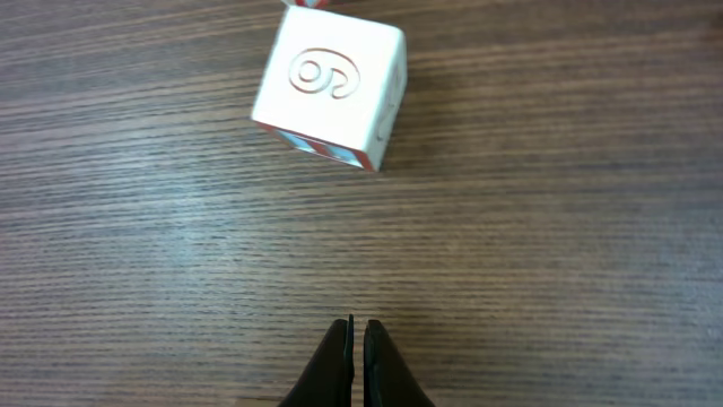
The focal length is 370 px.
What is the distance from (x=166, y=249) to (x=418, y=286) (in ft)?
0.274

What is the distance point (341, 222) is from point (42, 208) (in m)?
0.111

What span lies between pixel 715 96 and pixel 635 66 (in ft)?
0.071

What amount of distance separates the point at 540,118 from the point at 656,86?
0.107ft

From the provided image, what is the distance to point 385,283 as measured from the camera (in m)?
0.110

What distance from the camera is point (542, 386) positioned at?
0.101 m

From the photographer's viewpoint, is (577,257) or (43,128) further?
(43,128)

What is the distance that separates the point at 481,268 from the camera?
106mm

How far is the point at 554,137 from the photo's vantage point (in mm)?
106

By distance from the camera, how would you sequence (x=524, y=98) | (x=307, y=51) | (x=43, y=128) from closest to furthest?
(x=307, y=51), (x=524, y=98), (x=43, y=128)

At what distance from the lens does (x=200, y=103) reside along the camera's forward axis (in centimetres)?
12.5

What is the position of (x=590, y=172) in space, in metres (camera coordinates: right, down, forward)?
(0.066, -0.009, 0.104)

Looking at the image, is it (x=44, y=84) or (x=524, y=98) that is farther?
(x=44, y=84)

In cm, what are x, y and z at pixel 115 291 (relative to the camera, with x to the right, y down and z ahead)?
(-8.3, 3.0, 12.4)

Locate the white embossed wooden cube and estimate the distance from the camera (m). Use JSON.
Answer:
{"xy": [329, 93], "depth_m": 0.086}

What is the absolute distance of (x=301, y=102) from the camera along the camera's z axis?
0.087 metres

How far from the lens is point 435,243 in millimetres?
109

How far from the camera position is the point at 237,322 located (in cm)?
11.6
